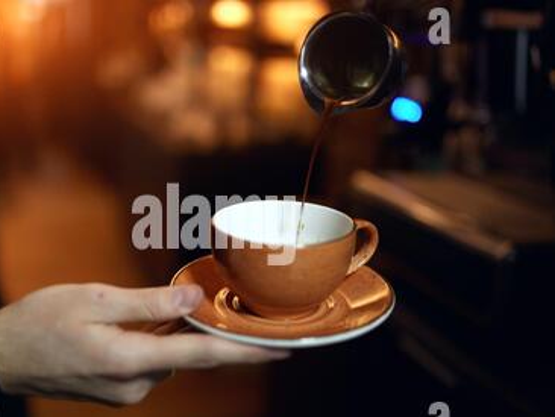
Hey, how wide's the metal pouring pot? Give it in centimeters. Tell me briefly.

roughly 6.4 cm

